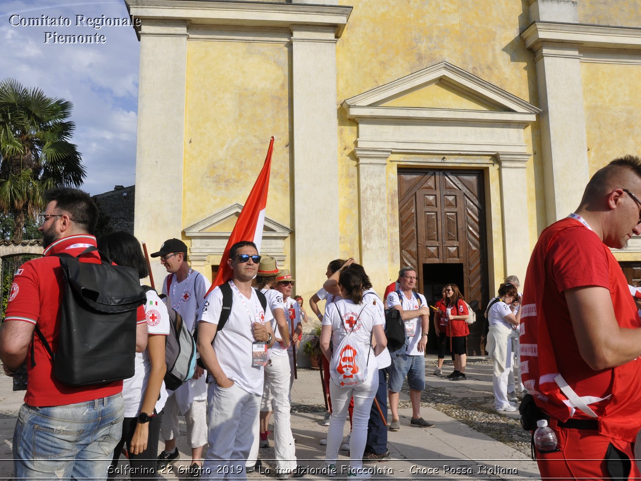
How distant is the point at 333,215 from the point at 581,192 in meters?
6.59

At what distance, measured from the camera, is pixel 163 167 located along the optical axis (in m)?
12.2

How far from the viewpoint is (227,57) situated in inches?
511

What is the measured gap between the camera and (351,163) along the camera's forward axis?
13.1 m

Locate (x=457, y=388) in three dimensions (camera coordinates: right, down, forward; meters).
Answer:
(2.48, 2.69, 9.30)

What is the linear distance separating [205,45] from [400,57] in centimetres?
515

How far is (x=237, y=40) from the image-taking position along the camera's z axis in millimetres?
13024

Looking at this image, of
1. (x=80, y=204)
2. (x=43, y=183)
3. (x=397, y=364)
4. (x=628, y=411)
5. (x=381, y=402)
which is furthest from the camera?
(x=43, y=183)

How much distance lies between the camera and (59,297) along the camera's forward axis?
90.2 inches

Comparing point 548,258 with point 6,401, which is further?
point 6,401

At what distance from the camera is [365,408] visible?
443 centimetres

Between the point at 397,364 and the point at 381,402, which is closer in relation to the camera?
the point at 381,402

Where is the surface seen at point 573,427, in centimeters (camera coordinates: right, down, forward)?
(99, 73, 201)

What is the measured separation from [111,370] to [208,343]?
1246mm

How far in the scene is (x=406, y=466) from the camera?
5.01 metres

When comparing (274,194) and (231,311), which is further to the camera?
(274,194)

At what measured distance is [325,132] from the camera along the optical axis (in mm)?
12824

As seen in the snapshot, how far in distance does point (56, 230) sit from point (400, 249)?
11.3 metres

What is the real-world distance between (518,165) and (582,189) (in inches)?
68.7

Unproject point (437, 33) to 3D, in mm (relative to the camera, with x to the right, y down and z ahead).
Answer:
(3203, -5658, 13979)

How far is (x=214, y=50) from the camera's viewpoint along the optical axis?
13.0m

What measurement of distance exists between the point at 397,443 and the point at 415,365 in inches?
41.4

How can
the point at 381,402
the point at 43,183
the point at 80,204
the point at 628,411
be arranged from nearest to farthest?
the point at 628,411, the point at 80,204, the point at 381,402, the point at 43,183
